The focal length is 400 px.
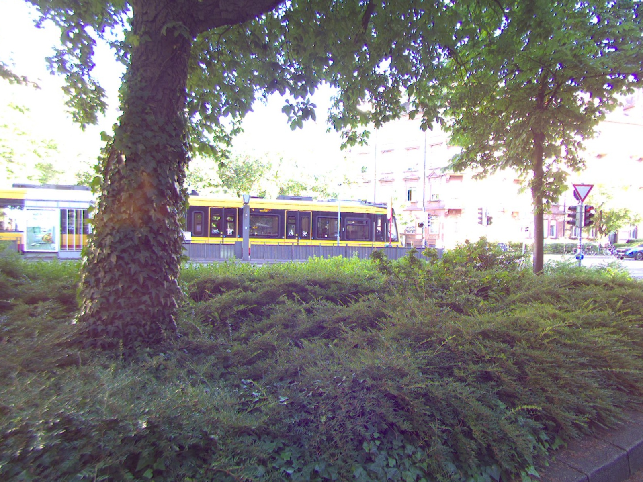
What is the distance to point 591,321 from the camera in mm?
4197

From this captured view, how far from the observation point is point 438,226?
4538 cm

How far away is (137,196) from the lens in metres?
3.28

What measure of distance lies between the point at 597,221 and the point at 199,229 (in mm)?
44843

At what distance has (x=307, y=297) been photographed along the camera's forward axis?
446 centimetres

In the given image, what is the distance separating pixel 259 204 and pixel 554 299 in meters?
17.7

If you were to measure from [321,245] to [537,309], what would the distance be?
16.4 metres

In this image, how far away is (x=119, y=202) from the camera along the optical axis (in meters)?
3.23

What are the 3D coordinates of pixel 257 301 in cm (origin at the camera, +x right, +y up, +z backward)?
(-80, -71, -487)

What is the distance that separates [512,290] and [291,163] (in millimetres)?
34974

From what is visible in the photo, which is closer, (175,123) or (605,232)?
(175,123)

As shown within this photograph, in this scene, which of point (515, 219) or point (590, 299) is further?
point (515, 219)

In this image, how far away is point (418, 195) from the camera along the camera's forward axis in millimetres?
47729

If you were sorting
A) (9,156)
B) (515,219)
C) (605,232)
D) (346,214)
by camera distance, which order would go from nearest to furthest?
(346,214) < (9,156) < (515,219) < (605,232)

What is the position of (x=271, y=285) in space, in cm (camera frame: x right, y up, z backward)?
(-67, -56, -516)

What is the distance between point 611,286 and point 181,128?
610 centimetres

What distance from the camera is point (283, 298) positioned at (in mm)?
4676

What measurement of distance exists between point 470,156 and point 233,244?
11655mm

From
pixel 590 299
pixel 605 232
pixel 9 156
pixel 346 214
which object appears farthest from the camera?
pixel 605 232

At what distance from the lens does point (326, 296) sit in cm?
531

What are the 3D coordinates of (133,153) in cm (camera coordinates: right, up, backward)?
(-156, 70, -325)

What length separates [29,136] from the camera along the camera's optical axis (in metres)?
34.1

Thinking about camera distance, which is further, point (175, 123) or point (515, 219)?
point (515, 219)
